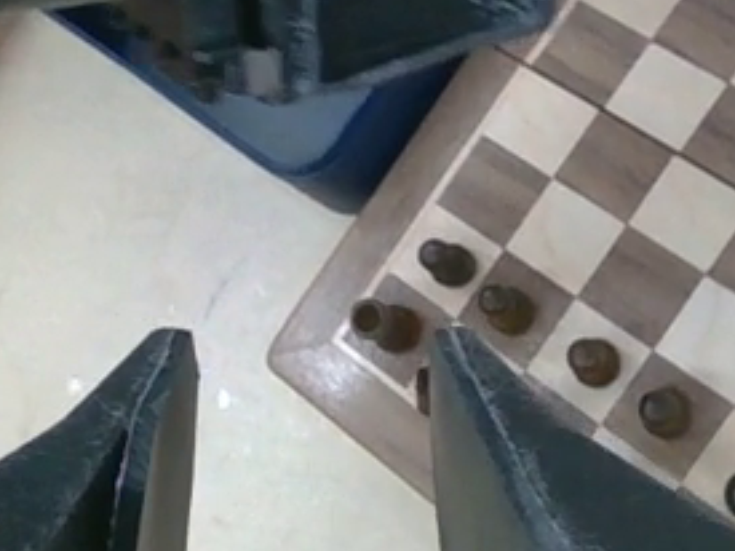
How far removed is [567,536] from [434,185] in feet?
1.12

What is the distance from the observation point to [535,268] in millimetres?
401

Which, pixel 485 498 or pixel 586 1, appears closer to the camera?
pixel 485 498

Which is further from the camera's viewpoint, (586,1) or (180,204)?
(180,204)

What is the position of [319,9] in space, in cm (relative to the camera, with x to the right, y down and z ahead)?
(-1.0, -5.7, 24.5)

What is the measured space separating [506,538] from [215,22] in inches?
6.17

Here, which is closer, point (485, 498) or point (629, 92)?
point (485, 498)

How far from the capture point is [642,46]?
402 mm

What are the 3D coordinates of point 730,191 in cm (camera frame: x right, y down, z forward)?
(11.8, -2.8, 38.2)

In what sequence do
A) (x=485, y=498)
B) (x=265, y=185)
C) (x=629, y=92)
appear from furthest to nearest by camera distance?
(x=265, y=185)
(x=629, y=92)
(x=485, y=498)

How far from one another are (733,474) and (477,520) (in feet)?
0.92

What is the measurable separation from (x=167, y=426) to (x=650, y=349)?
28.8cm

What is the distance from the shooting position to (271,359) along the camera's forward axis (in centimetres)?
43.2

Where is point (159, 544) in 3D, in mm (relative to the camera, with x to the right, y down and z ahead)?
(-20, 26, 112)

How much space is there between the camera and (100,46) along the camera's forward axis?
49.1 centimetres

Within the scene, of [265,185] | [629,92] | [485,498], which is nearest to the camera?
[485,498]

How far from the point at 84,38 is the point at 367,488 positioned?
226mm

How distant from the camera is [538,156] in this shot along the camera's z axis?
408 mm

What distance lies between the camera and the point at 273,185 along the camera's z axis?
472mm

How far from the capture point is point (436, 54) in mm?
268

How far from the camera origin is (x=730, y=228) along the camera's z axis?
0.38 metres

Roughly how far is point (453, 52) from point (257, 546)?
0.24 meters

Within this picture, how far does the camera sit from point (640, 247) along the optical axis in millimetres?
389
